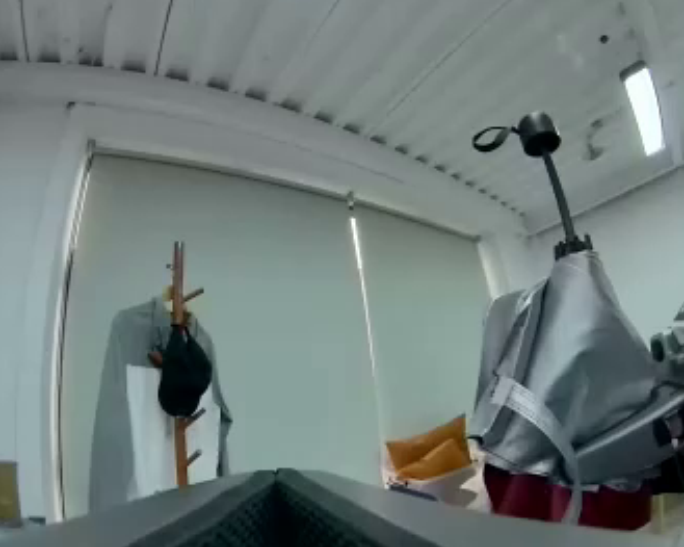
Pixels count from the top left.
### Depth estimate for the spot at pixel [518, 88], please. Measure in cm. Digits only.
199

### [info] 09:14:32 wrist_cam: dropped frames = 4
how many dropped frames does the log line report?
it reports 4 dropped frames.

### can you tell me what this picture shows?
a room with pale blinds and a ridged white ceiling, where a coat rack holds a grey garment and a black cap on the left and a grey umbrella with a black handle stands upright on the right.

### Which has the larger distance to the camera, the garment at pixel [136, 412] or the spot at pixel [238, 294]?
spot at pixel [238, 294]

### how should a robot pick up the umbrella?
grip the black handle or shaft gently

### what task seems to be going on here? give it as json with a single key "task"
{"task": "handling a folded grey umbrella"}

